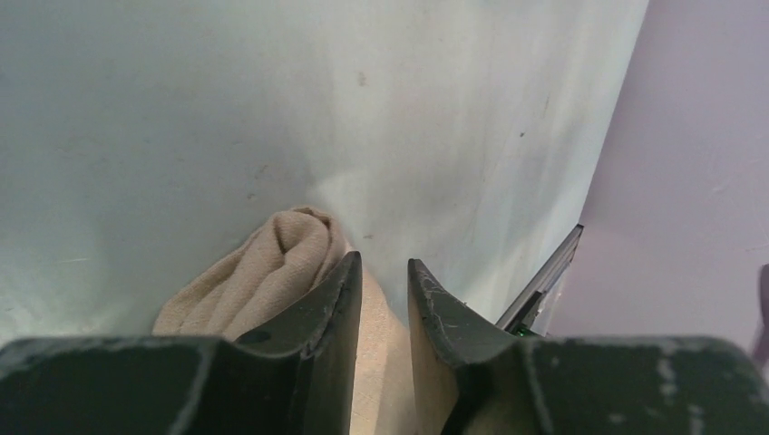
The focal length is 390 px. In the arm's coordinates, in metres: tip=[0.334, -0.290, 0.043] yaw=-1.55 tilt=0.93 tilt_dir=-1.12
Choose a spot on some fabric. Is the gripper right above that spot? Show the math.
Fabric: at (292, 251)
Spot straight below the gripper: (343, 246)
Offset right in the picture ~ -0.024 m
Offset up in the picture ~ 0.010 m
Picture right, in the arm's axes = (cos(yaw), sin(yaw)) = (cos(-1.55), sin(-1.55)) = (0.021, -1.000)
Picture up, in the arm's axes = (-sin(yaw), cos(yaw)) = (1.000, 0.021)
Move = offset right * picture right + offset up * picture up = -0.024 * (0.021, -1.000) + 0.010 * (1.000, 0.021) = (0.009, 0.024) m
Target = tip + move = (0.334, -0.290) + (0.009, 0.024) = (0.343, -0.266) m
Distance to move = sqrt(0.009**2 + 0.024**2) = 0.026 m
Lined up (within 0.02 m)? 0.026 >= 0.02, so no
